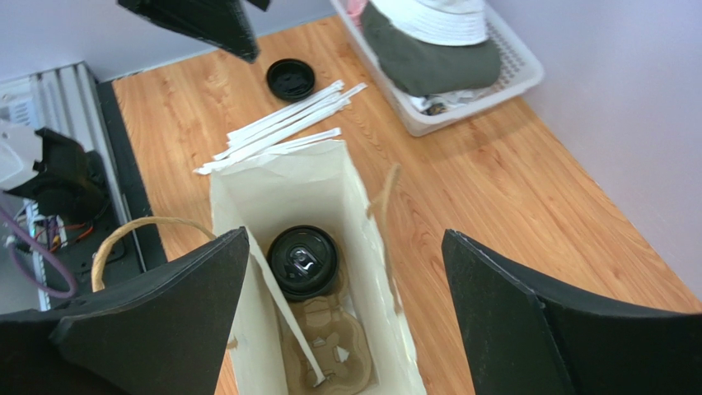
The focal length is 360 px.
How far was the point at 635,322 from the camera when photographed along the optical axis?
5.0 cm

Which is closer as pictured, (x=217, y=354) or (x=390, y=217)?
(x=217, y=354)

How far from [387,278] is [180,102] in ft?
1.81

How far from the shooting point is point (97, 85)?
0.67 m

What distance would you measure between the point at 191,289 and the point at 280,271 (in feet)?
1.07

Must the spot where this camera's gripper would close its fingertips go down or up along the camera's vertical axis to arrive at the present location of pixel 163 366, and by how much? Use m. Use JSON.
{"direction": "down", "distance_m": 0.023}

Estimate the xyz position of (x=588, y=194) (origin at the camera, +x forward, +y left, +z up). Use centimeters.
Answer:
(61.7, -42.4, 0.0)

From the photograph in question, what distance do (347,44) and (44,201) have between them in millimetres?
575

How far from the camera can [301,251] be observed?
1.384ft

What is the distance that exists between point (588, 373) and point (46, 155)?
0.54 m

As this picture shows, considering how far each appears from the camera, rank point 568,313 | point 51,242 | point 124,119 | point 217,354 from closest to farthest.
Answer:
1. point 568,313
2. point 217,354
3. point 51,242
4. point 124,119

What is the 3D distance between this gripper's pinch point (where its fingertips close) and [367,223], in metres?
0.15

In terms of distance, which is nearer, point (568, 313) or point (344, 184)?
point (568, 313)

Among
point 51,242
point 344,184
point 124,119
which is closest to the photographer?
point 344,184

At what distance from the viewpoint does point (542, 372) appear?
0.07 m

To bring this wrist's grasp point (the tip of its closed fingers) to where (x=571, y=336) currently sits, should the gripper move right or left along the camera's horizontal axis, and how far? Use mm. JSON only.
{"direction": "right", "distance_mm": 42}

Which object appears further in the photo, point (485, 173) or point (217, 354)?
point (485, 173)

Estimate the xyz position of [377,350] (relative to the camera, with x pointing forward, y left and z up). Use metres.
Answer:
(0.404, -0.035, -0.178)

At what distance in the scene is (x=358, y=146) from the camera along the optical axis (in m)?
0.63

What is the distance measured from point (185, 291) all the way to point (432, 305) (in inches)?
18.87

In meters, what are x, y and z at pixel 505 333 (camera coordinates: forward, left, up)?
(0.092, -0.041, -0.036)

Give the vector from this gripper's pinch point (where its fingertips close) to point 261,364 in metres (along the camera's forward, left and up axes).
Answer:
(0.165, 0.075, -0.133)

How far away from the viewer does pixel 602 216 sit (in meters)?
0.60

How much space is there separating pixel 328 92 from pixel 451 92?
0.733 feet

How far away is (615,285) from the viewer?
551 mm

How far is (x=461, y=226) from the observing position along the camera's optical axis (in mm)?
577

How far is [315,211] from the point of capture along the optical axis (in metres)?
0.41
